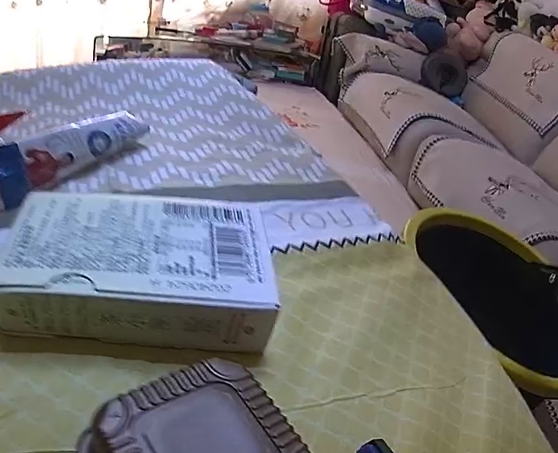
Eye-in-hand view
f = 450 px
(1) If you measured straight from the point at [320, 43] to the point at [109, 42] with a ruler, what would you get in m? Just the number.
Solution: 1.244
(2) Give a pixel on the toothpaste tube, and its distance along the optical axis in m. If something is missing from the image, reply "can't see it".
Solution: [84, 145], 0.264 m
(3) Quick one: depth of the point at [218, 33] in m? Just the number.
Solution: 2.483
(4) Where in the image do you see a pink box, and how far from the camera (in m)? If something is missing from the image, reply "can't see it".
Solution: can't see it
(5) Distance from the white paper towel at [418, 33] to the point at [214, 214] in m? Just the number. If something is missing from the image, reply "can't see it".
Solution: can't see it
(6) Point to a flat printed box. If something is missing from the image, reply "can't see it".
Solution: [134, 269]
